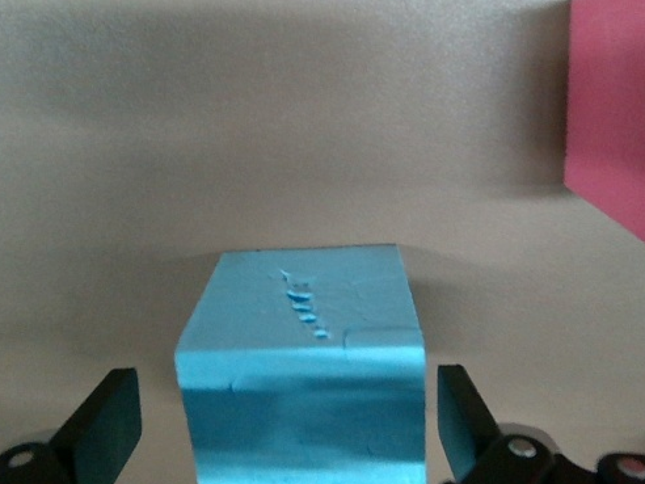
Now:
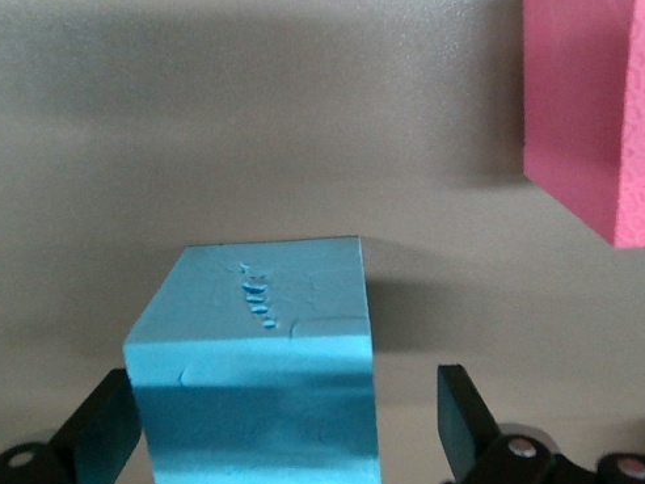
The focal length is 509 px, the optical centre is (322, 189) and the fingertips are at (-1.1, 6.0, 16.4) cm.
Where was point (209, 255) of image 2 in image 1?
[247, 261]
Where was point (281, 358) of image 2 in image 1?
[334, 368]
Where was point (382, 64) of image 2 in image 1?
[426, 73]
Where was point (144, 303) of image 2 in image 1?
[188, 310]
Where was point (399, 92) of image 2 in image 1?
[442, 101]
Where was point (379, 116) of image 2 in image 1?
[422, 124]
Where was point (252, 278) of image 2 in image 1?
[295, 286]
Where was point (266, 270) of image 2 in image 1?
[308, 278]
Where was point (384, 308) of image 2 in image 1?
[423, 316]
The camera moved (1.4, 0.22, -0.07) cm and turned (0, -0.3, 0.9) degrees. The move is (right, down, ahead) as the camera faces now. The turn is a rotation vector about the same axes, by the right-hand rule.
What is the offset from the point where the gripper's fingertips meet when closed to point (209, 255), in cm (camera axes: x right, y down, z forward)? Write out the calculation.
In image 1: (247, 261)
Lens distortion: small
Corrected for the turn = (247, 261) rotated by (0, 0.3, -0.9) degrees = (251, 262)
Parallax in x = 251 - 209 = 42 px
Pixels from centre = 251 - 322 = -71 px
Depth = (focal length * move right - pixels from centre * move ahead) / parallax = (509 * 1.4 - (-71) * (-0.07)) / 42 = (712.6 - 4.97) / 42 = 707.63 / 42 = 16.8 cm
Right of the camera = (x - centre x) * depth / focal length = (209 - 322) * 16.8 / 509 = -3.7 cm
Down from the camera = (y - centre y) * depth / focal length = (255 - 189) * 16.8 / 509 = 2.2 cm
From the fingertips = (right, down, depth) - fingertips = (-3.7, 2.2, 16.8) - (-1.1, 6.0, 16.4) = (-2.6, -3.8, 0.4) cm
Would closing now pinch that exact spot? no
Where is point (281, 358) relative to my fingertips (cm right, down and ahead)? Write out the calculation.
In image 1: (334, 368)
Lens distortion: small
Corrected for the turn = (334, 368) rotated by (0, 0.3, -0.9) degrees = (339, 368)
Parallax in x = 339 - 281 = 58 px
Pixels from centre = 339 - 322 = 17 px
Depth = (focal length * move right - pixels from centre * move ahead) / parallax = (509 * 1.4 - 17 * (-0.07)) / 58 = (712.6 - (-1.19)) / 58 = 713.79 / 58 = 12.3 cm
Right of the camera = (x - centre x) * depth / focal length = (281 - 322) * 12.3 / 509 = -1.0 cm
Down from the camera = (y - centre y) * depth / focal length = (358 - 189) * 12.3 / 509 = 4.1 cm
From the fingertips = (right, down, depth) - fingertips = (-1.0, 4.1, 12.3) - (-1.1, 6.0, 16.4) = (0.1, -1.9, -4.1) cm
Would closing now pinch that exact spot? no
